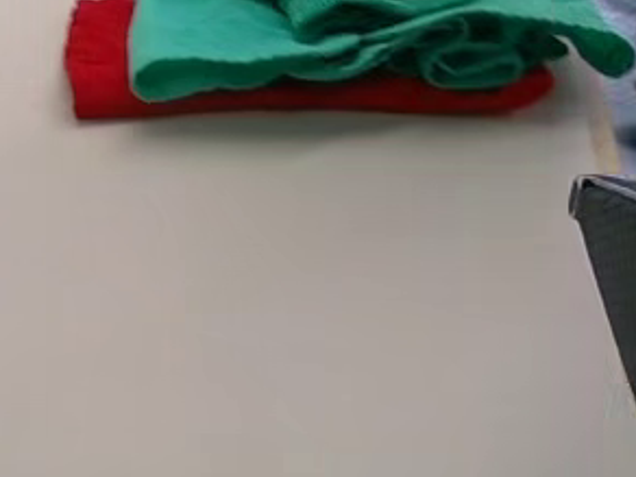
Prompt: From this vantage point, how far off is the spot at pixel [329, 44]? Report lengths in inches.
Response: 14.2 inches

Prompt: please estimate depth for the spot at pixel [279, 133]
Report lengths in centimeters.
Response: 36.9 centimeters

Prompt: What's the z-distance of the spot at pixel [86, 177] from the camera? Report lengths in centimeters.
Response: 33.0 centimeters

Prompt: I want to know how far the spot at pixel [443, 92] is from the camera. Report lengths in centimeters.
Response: 38.5 centimeters

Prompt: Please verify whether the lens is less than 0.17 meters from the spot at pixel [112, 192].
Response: no

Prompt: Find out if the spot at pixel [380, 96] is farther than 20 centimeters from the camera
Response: yes

